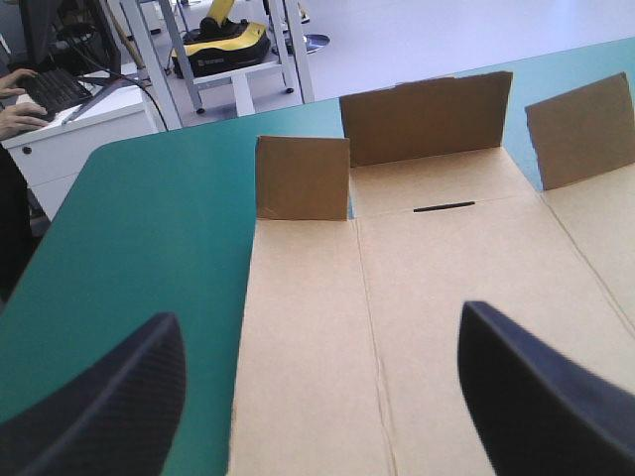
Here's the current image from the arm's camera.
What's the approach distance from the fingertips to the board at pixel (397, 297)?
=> 24.1 cm
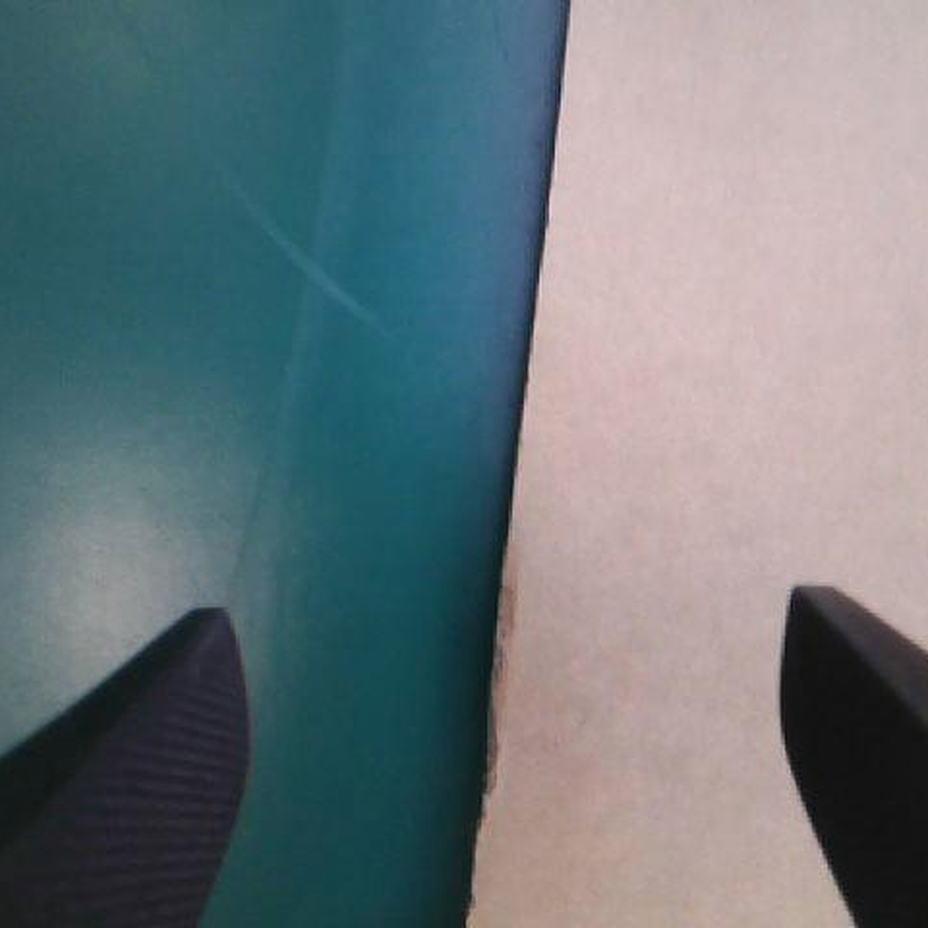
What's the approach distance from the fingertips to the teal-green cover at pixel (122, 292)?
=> 11.3 cm
